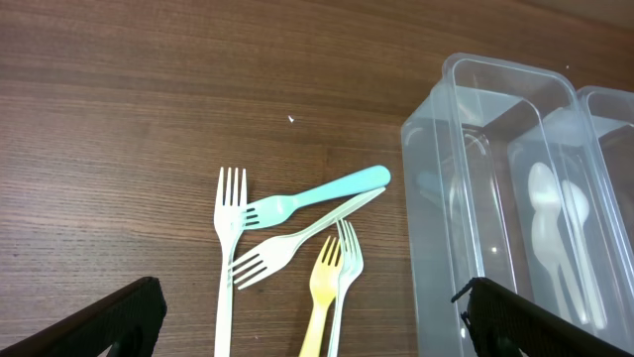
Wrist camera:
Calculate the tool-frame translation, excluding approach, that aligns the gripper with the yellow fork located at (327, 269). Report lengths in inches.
right 0.4 inches / down 4.7 inches
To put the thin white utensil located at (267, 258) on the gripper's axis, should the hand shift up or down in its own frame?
down
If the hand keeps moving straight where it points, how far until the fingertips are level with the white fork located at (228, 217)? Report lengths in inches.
6.3 inches
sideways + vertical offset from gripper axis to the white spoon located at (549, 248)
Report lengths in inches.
right 9.0 inches / down 4.9 inches
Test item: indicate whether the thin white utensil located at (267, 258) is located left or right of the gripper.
left
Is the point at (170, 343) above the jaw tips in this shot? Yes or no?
no
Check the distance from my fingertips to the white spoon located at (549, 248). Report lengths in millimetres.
317 millimetres
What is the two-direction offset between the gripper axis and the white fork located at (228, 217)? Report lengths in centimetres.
left 7.4 centimetres / down 7.7 centimetres
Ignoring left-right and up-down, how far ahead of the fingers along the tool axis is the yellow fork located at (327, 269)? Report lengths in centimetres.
14.5 centimetres
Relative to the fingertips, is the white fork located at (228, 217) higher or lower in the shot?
higher
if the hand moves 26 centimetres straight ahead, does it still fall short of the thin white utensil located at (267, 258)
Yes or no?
no
